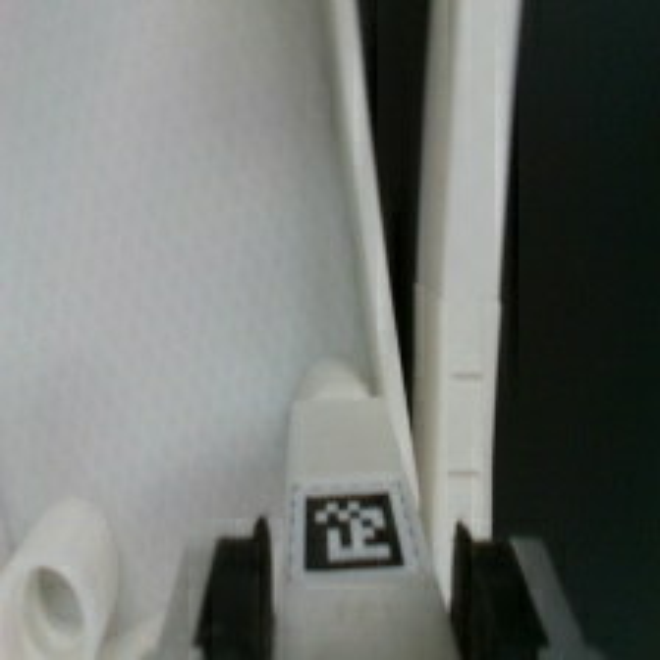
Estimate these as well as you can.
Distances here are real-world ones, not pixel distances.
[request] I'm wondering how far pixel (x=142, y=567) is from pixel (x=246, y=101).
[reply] Around 10.7 centimetres
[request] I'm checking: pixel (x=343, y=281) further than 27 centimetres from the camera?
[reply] No
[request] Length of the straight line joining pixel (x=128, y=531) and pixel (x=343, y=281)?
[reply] Around 9.8 centimetres
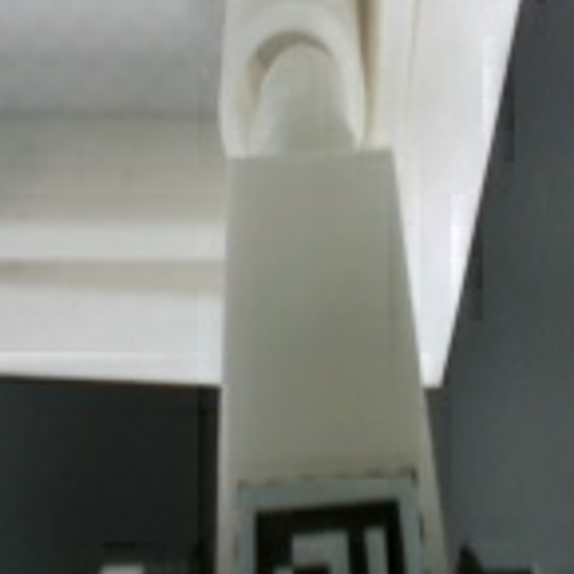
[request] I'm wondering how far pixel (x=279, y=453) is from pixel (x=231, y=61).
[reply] Around 6.3 centimetres
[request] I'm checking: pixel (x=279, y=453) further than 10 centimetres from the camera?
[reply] No
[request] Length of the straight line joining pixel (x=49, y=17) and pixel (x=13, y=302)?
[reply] Around 4.3 centimetres
